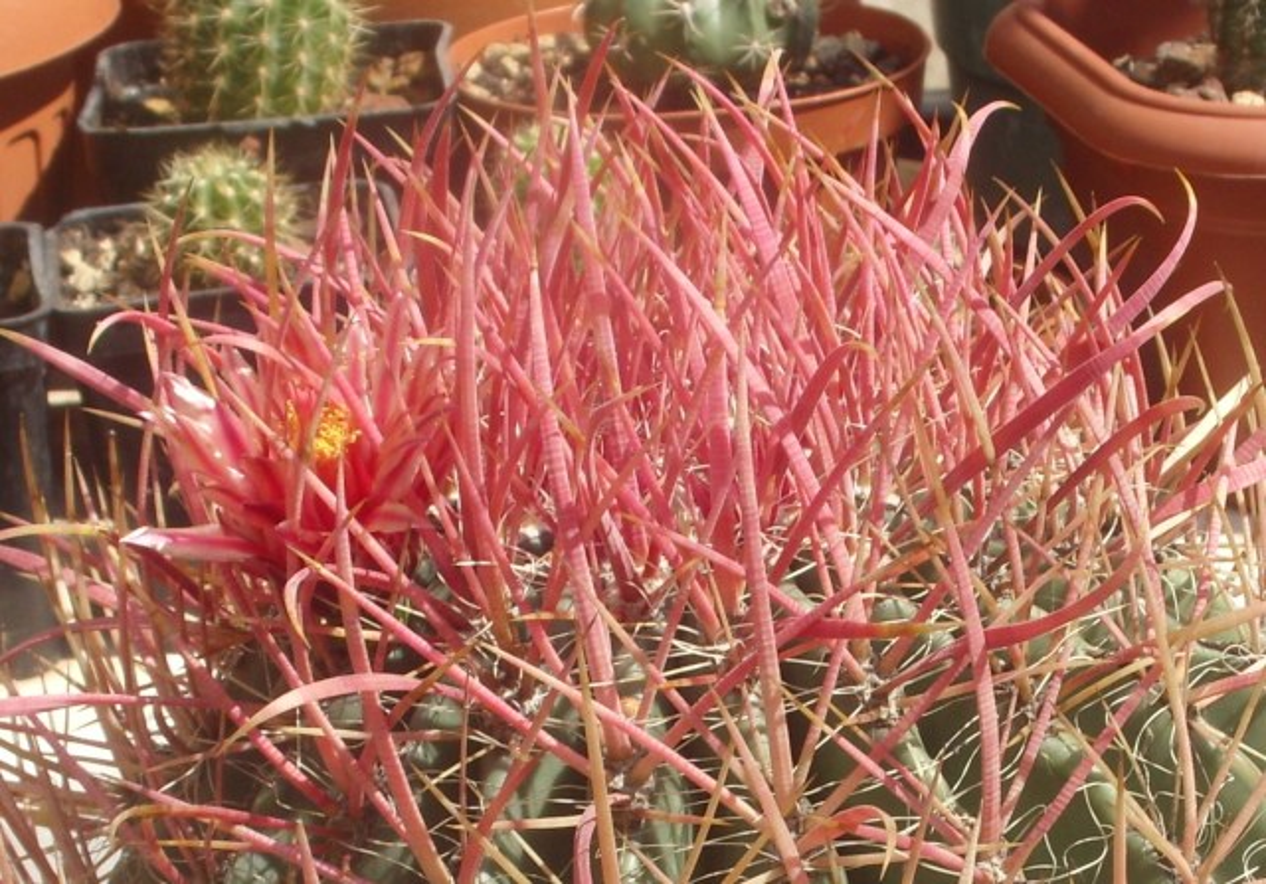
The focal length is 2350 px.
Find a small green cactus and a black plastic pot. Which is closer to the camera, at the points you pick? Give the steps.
Small green cactus: pixel (222, 202), depth ≈ 60.3 cm
Black plastic pot: pixel (289, 135), depth ≈ 67.2 cm
Depths: 60.3 < 67.2
Closer: small green cactus
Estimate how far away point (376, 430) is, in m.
0.368
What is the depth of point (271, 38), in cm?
67.8
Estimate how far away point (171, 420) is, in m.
0.372
